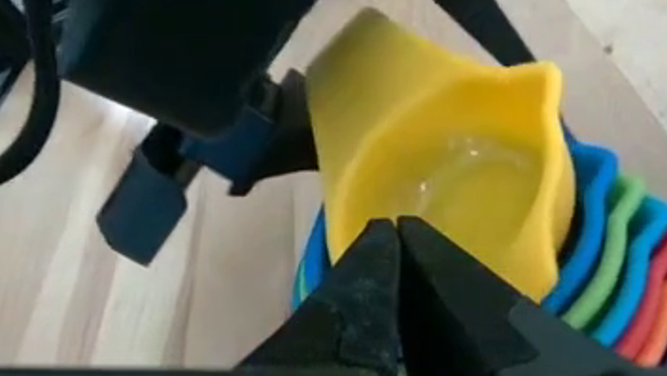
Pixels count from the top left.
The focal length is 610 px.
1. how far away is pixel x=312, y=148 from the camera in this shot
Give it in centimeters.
17.9
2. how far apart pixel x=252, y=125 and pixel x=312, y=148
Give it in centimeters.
1.9
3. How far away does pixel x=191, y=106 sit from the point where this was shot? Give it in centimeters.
12.4
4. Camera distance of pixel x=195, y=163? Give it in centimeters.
18.0
